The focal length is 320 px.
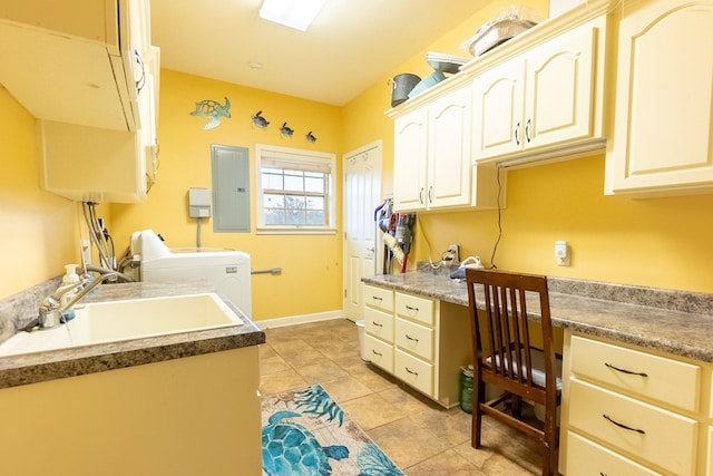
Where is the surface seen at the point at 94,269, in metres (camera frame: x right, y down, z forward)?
(-1.32, 0.16, 1.60)

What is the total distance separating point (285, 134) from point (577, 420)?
3.67 metres

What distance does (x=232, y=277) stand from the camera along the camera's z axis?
282 centimetres

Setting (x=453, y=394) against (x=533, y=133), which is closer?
(x=533, y=133)

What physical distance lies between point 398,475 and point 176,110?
3622mm

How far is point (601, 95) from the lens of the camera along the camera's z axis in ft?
4.70

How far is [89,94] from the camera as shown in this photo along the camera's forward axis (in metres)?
0.99

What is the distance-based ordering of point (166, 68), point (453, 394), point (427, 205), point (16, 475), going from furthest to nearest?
point (166, 68), point (427, 205), point (453, 394), point (16, 475)

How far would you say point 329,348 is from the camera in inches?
125

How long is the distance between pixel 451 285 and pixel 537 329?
22.9 inches

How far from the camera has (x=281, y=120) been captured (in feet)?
12.5

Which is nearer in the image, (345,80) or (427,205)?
(427,205)

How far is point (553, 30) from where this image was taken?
5.16 feet

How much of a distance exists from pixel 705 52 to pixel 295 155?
3.43 meters

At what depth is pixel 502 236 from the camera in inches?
88.4

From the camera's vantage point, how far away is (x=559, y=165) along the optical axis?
1919 mm

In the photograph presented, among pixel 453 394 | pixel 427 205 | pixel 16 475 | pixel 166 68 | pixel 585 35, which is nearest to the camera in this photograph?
pixel 16 475

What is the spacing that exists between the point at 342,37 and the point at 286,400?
2910 millimetres

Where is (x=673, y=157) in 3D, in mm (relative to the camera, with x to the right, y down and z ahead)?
(1243, -315, 1244)

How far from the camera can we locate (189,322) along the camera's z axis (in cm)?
140

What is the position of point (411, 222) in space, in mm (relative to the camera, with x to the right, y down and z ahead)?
(517, -146, 2975)

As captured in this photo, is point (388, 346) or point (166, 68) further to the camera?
point (166, 68)

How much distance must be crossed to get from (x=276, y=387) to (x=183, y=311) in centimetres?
126
